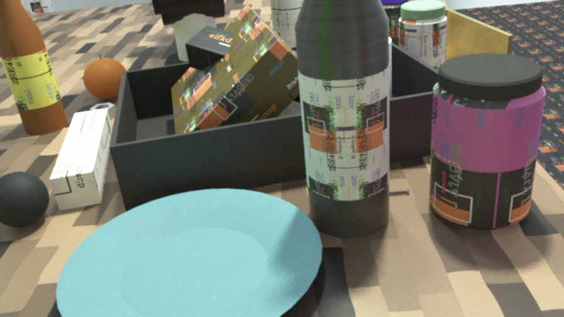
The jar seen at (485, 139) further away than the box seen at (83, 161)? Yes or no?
No.
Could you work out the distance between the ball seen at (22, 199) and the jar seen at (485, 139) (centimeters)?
I'd say 43.1 centimeters.
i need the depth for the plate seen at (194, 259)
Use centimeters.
47.7 centimeters from the camera.
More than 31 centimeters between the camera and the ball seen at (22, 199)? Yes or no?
Yes.
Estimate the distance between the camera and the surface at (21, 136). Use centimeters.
The surface at (21, 136) sits about 78.1 centimeters away.
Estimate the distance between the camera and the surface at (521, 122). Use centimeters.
That's 43.1 centimeters.
